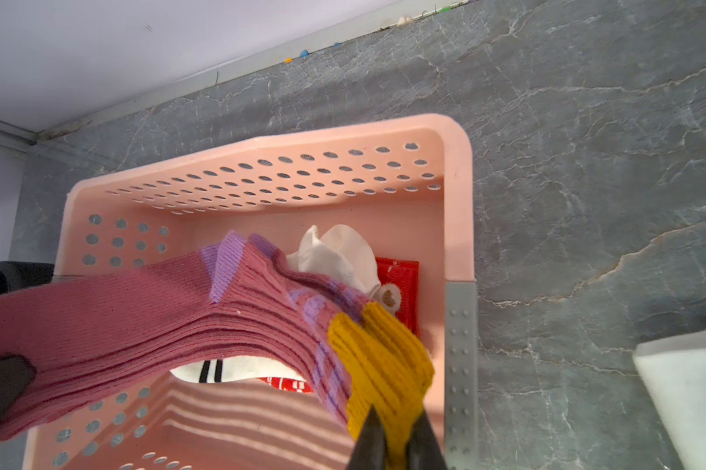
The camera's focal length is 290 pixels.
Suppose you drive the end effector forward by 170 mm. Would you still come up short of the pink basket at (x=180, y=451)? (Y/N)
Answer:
N.
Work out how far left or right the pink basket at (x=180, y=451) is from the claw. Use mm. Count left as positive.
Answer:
+178
